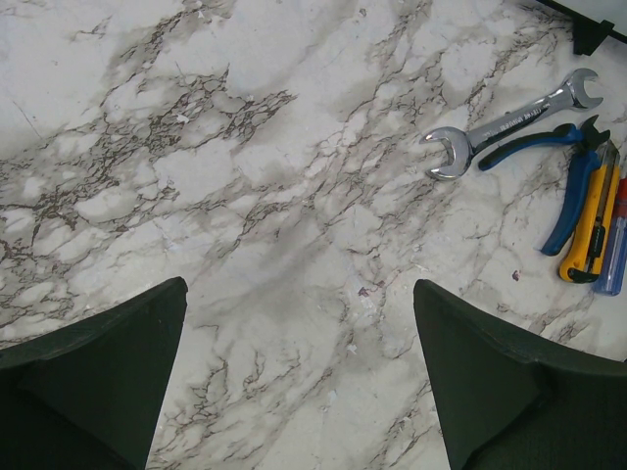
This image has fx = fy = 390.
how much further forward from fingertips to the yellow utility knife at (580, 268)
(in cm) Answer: Approx. 12.6 cm.
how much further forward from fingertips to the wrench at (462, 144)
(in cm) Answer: Approx. 20.4 cm.
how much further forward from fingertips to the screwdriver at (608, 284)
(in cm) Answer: Approx. 11.9 cm.
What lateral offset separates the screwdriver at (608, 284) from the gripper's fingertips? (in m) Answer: Right 0.287 m.
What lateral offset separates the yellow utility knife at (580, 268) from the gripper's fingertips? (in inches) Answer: Right 10.0 in.
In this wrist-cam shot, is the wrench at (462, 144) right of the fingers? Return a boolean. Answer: True
